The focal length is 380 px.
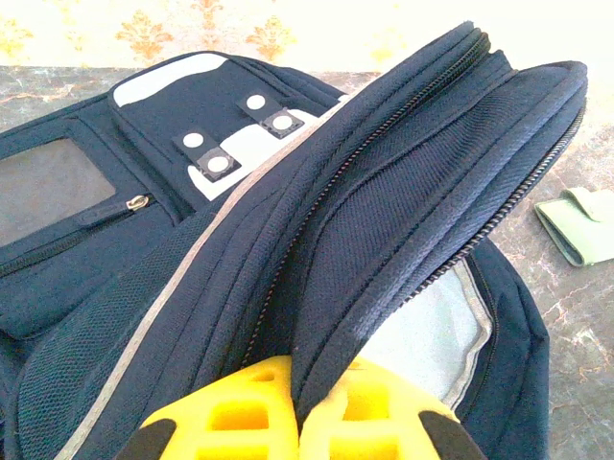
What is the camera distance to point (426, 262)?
72 mm

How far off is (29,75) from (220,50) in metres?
0.210

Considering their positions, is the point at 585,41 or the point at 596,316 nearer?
the point at 596,316

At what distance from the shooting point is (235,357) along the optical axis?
90mm

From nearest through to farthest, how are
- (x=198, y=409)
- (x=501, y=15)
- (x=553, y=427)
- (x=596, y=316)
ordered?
(x=198, y=409), (x=553, y=427), (x=596, y=316), (x=501, y=15)

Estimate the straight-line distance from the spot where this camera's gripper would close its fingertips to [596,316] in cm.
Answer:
37.2

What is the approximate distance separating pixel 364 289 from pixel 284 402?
2.5cm

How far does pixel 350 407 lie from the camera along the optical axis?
0.071 m

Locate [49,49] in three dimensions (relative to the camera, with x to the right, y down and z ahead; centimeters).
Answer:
(-27.7, -19.9, 41.0)

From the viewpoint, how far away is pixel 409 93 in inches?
3.76

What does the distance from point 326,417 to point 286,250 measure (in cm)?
4.1

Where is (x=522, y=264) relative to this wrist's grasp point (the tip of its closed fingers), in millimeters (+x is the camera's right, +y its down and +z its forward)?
(214, -2, 272)

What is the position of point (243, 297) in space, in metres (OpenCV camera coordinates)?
(-0.014, 0.016, 0.090)

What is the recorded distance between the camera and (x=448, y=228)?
0.239ft

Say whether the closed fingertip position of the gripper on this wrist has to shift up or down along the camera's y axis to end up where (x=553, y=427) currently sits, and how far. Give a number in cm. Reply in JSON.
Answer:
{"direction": "down", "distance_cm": 11.7}

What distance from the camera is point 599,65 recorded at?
1.838 ft

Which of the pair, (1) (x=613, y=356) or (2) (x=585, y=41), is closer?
(1) (x=613, y=356)

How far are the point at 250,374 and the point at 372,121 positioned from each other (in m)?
0.066

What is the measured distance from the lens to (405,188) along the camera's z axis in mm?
86

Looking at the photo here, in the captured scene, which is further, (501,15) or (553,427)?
(501,15)

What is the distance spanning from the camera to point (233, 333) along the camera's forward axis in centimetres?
8.9

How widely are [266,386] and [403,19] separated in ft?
1.617

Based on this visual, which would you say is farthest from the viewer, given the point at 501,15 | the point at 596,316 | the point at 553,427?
the point at 501,15

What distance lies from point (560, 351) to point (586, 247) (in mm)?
112

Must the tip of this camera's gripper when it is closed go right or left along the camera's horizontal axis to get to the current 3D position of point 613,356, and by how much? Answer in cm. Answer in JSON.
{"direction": "right", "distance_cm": 27.0}

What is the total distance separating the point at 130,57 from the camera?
0.432 m

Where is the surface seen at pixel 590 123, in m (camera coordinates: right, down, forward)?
(0.391, -0.146, 0.507)
